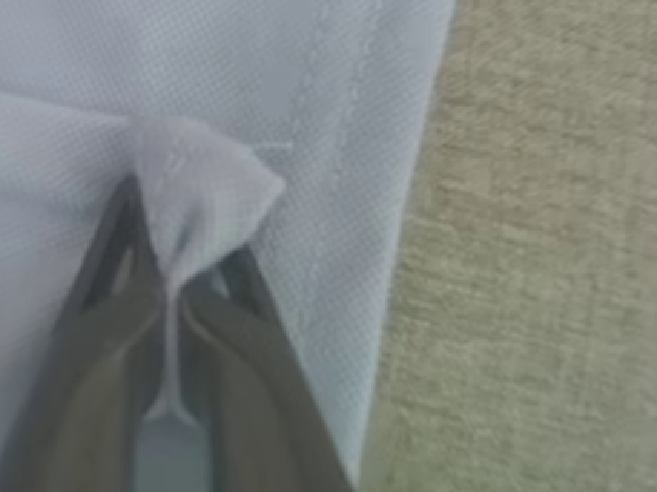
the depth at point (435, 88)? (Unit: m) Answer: 0.108
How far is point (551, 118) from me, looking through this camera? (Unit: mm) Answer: 112
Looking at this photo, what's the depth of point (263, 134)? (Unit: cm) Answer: 10.0
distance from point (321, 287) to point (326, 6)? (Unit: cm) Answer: 3.7
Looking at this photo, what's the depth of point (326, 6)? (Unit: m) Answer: 0.102
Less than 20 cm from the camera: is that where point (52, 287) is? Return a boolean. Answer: true
